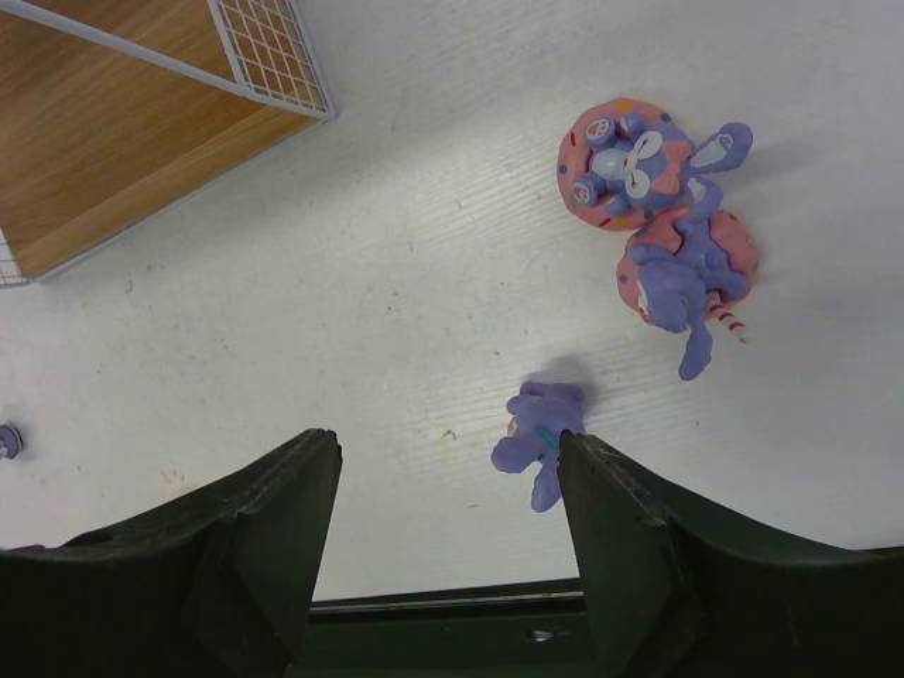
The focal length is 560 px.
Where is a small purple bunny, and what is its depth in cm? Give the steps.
Pixel: (654, 168)
Endpoints: (657, 208), (666, 122)
Apparent size = sqrt((666 - 657)^2 + (208 - 122)^2) = 86 px
Actual size ≈ 3.6 cm
Depth = focal length * actual size / apparent size = 560 * 3.6 / 86 = 23.4 cm
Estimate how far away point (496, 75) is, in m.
0.29
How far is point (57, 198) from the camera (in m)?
0.39
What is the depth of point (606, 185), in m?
0.26
